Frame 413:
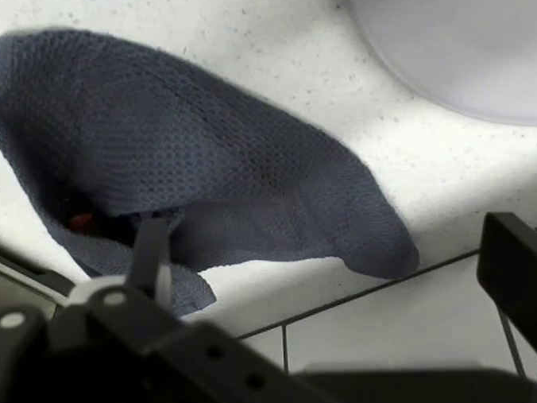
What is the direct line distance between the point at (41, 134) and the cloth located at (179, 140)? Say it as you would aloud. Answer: Three inches.
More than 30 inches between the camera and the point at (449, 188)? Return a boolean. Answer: False
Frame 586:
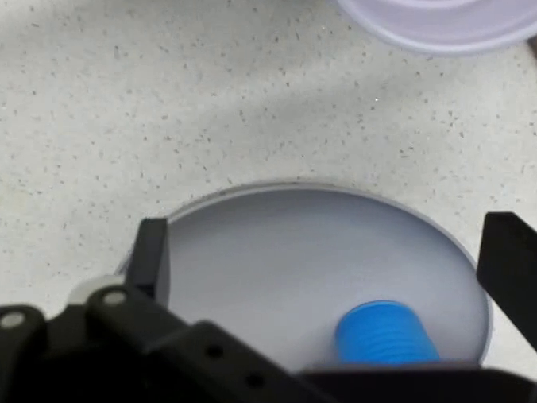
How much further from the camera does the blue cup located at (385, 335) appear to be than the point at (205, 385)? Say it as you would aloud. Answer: Twelve inches.
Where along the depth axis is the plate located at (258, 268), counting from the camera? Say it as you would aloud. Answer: Fifteen inches.
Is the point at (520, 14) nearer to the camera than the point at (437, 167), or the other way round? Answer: The point at (520, 14).
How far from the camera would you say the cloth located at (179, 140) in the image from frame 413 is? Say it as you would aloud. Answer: Thirteen inches.
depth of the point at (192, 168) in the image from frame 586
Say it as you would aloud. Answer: Thirteen inches.
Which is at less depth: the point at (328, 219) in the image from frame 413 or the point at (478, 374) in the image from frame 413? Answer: The point at (478, 374) in the image from frame 413.
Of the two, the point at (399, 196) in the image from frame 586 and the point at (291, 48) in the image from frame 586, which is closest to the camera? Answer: The point at (291, 48) in the image from frame 586.
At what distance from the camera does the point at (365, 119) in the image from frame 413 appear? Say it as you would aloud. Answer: Fourteen inches.
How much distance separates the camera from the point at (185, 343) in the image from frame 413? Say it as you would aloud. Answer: Four inches.
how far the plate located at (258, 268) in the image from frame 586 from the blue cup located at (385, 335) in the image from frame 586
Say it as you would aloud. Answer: Four inches.
